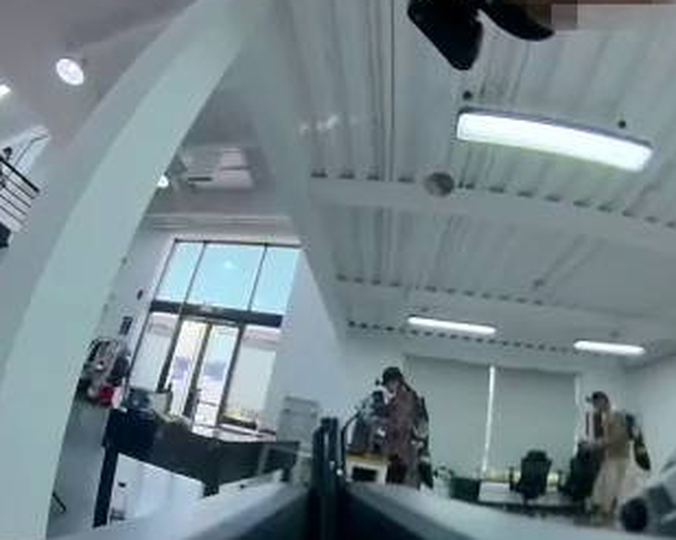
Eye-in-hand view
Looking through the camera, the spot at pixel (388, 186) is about 256cm away.
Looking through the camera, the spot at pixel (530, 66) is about 156cm away.
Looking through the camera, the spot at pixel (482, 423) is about 463cm away.
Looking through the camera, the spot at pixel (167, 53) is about 97cm away.
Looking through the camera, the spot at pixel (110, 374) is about 514cm away.
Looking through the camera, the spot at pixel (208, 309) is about 578cm away.
